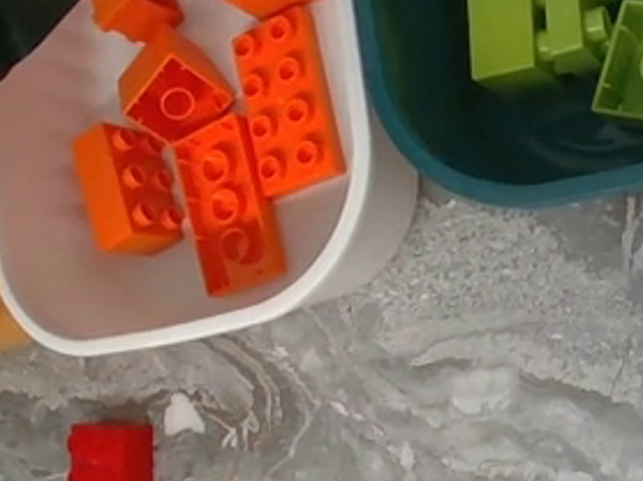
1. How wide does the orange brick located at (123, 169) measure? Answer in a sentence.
The real-world width of the orange brick located at (123, 169) is close to 1.4 inches.
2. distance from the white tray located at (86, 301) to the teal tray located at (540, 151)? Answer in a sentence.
The Euclidean distance from the white tray located at (86, 301) to the teal tray located at (540, 151) measures 7.2 inches.
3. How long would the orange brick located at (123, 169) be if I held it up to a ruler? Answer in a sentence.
From one end to the other, the orange brick located at (123, 169) is roughly 2.0 inches.
